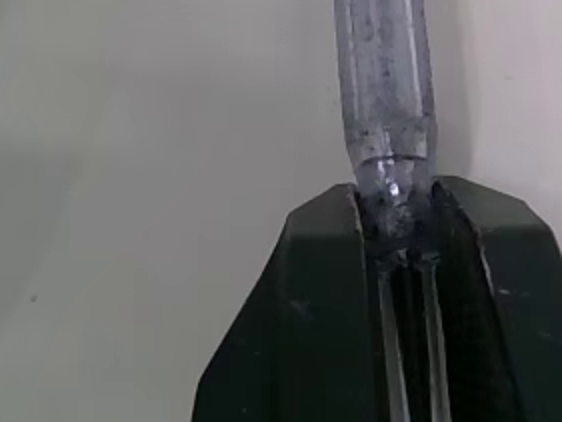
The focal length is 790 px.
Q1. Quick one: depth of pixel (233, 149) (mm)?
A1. 103

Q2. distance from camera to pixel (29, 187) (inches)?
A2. 4.1

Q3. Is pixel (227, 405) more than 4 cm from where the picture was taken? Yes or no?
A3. yes

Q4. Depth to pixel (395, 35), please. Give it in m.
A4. 0.094

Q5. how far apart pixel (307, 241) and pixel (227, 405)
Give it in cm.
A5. 1.9

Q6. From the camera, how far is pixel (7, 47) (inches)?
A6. 4.3

